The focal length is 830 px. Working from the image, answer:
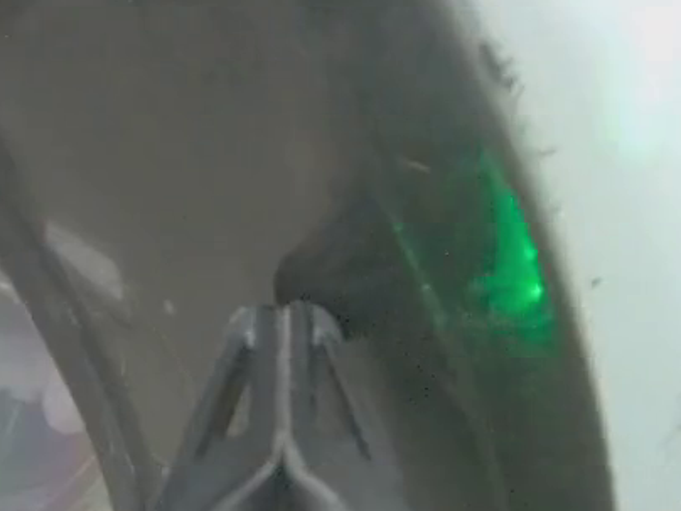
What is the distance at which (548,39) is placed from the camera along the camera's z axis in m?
0.115

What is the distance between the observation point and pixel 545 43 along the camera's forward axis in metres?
0.115

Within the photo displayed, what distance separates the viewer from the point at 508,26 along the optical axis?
115 millimetres

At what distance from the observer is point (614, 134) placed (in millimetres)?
119

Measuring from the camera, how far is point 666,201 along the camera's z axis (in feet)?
0.402

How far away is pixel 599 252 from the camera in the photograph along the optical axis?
127mm
